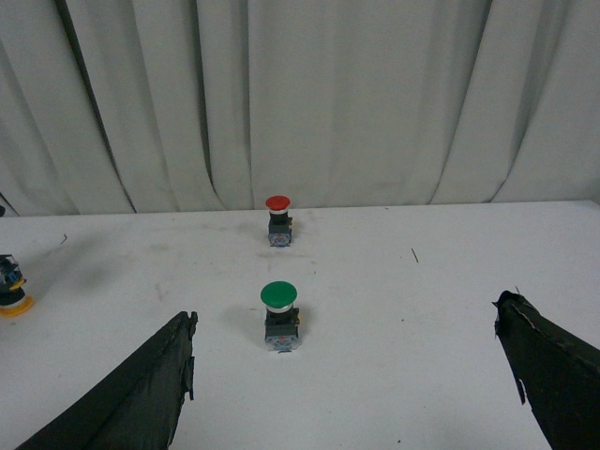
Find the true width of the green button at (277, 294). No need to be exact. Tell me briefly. 4cm or so.
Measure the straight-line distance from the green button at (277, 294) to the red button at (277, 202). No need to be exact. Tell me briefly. approx 22cm
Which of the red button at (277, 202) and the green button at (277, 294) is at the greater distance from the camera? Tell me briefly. The more distant is the red button.
